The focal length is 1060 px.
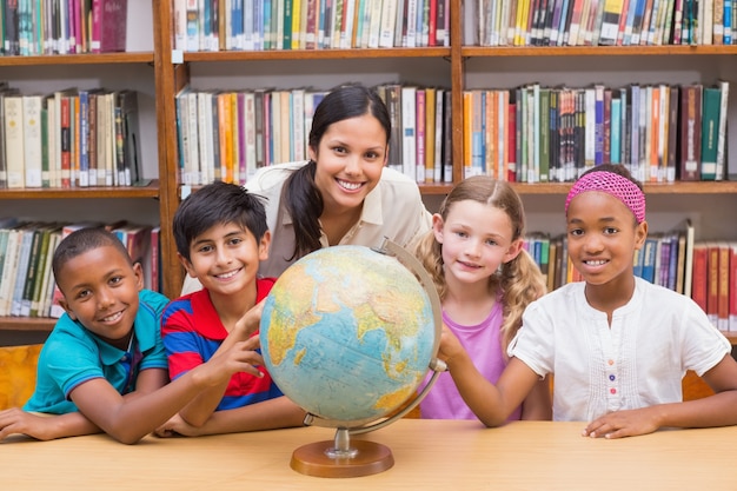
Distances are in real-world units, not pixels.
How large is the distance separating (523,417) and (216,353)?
2.62 feet

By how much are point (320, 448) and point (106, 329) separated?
61cm

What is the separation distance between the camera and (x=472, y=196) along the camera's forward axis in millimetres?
2652

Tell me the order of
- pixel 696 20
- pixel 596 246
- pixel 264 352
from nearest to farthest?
pixel 264 352 → pixel 596 246 → pixel 696 20

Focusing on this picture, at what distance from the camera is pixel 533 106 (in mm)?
4055

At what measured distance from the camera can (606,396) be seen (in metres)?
2.45

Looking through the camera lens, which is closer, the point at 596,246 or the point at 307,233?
the point at 596,246

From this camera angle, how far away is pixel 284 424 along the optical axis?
228 cm

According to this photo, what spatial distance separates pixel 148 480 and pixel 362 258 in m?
0.58

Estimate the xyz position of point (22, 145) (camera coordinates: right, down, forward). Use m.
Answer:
(-1.38, -0.40, 4.25)

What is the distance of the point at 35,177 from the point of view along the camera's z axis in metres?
4.27

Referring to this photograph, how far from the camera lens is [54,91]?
449 cm

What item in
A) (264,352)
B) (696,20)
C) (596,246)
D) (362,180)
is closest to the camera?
(264,352)

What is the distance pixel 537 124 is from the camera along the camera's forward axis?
405 centimetres

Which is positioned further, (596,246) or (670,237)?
(670,237)

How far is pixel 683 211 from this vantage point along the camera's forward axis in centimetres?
436

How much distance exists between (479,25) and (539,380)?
1.88 meters

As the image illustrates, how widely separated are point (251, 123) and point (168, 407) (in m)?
2.17

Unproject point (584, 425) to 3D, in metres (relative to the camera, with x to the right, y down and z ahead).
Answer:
(0.47, 0.39, 2.29)

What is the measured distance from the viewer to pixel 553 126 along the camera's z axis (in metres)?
4.05

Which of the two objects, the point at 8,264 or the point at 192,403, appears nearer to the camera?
the point at 192,403

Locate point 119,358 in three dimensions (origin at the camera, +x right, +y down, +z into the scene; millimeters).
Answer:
(-567, 257, 2422)

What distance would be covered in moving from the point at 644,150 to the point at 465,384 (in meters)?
2.12
